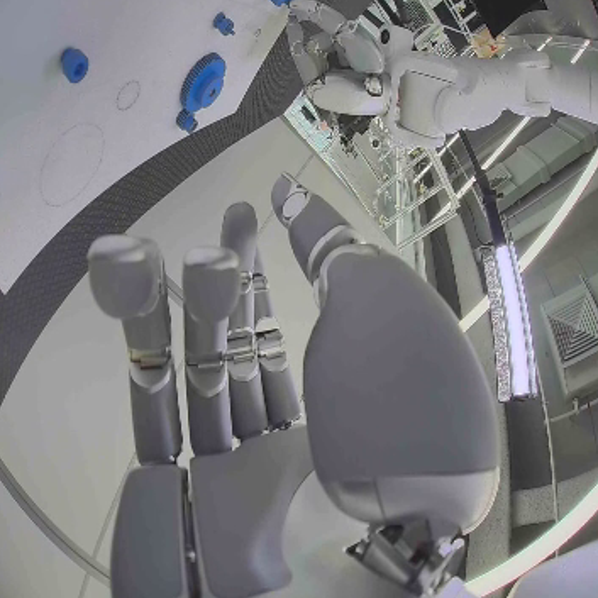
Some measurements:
The spot at pixel <166, 180> is how far from the camera?
(A) 555 millimeters (B) 312 millimeters
Answer: B
Between the spot at pixel <273, 99> and the spot at pixel <441, 246>, which is further from where the shot was taken?
(A) the spot at pixel <273, 99> (B) the spot at pixel <441, 246>
Answer: B
distance camera the spot at pixel <412, 254>
(A) 1134 millimeters (B) 2470 millimeters
Answer: B
